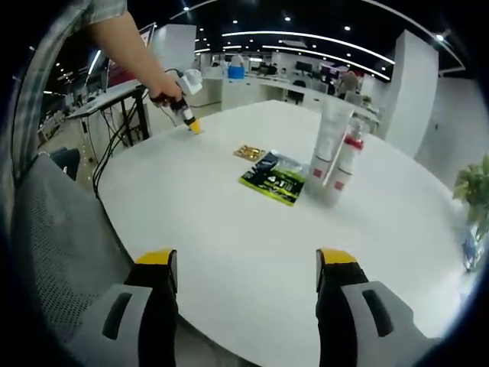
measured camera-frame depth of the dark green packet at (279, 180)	33.8 cm
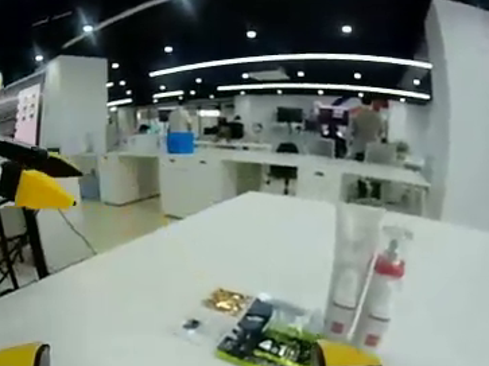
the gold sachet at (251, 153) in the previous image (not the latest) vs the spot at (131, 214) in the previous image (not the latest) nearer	The spot at (131, 214) in the previous image (not the latest)
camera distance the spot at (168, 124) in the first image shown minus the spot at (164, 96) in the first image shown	157.0 cm
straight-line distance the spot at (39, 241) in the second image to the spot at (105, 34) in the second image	453.4 cm
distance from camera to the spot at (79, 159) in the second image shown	390.8 cm
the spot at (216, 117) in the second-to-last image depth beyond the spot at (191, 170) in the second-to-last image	29.5 cm
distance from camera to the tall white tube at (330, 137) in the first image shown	24.8 cm
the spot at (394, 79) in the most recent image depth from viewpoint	519.1 cm
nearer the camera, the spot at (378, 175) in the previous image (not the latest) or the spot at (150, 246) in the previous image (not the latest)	The spot at (150, 246) in the previous image (not the latest)
